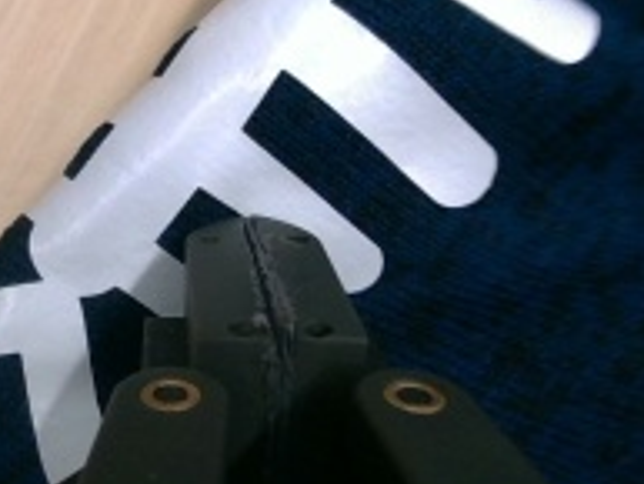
Query: Tell me if the blue cloth at (558, 268) is nearer to the camera than 200 mm.
Result: yes
Query: If I'm looking through this camera, how far away is the spot at (265, 68)?
Result: approximately 125 mm
Query: the spot at (388, 68) or the spot at (258, 378) nearer to camera
Result: the spot at (258, 378)
Query: From where this photo was taken, how far away is the spot at (575, 252)?
Result: approximately 136 mm
Query: I need the actual distance from the blue cloth at (558, 268) to the spot at (575, 252), not the on-screen one.
Result: approximately 5 mm
